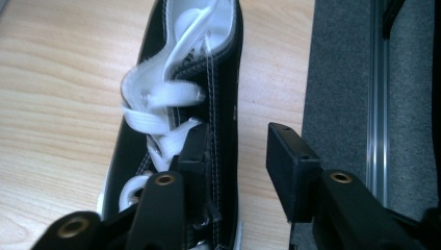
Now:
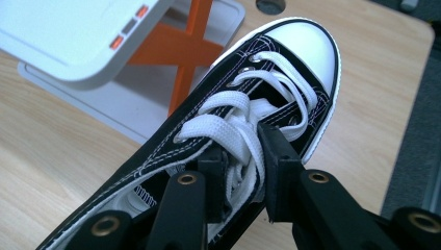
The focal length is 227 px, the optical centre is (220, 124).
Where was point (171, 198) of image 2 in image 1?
on the gripper
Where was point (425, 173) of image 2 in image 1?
[364, 84]
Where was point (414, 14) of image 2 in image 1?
out of view
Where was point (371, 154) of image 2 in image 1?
[284, 10]
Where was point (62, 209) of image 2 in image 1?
out of view
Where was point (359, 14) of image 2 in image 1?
out of view
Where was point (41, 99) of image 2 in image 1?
out of view
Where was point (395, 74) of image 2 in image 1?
out of view
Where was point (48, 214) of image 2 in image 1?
out of view
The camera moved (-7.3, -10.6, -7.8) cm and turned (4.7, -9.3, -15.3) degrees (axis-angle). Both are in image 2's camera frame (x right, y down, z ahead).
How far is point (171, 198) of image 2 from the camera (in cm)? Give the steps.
Match in image 1: it moves with the camera, so can't triangulate
Estimated depth ≈ 6.1 cm
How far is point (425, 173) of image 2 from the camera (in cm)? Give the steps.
Match in image 1: (364, 84)
Lens distortion: small
Corrected for the turn = (364, 84) rotated by (-4.7, 9.3, 15.3) degrees = (425, 148)
Shift in y = 148 - 173 = -25 px
Pixels from centre = 148 - 124 = 24 px
Depth = (focal length × move down - pixels from centre × move ahead) / shift = (227 × (-10.6) - 24 × (-7.8)) / (-25) = (-2406.2 - (-187.2)) / (-25) = -2219 / (-25) = 88.8 cm
